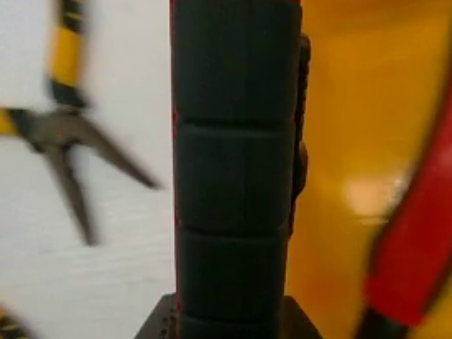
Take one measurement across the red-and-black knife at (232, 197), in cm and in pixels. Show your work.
Real span ≈ 1.7 cm
Opposite edges: (175, 198), (293, 196)
Span in pixels = √((293 - 175)² + (198 - 196)²) = 118 px
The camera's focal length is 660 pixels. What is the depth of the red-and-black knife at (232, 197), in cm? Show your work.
Distance = focal length × real span / span in pixels = 660 × 1.7 / 118 = 9.5 cm
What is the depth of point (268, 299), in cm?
10.1
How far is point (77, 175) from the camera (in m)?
0.320
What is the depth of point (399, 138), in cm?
26.3
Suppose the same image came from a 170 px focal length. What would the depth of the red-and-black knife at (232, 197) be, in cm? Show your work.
Distance = focal length × real span / span in pixels = 170 × 1.7 / 118 = 2.4 cm
